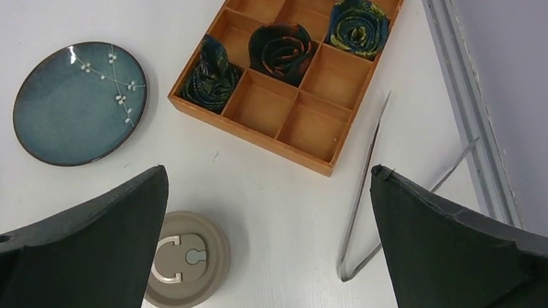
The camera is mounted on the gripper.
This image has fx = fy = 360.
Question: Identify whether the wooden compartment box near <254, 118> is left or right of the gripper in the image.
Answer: Left.

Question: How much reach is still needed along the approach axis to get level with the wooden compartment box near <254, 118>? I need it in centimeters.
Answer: 27.8cm.

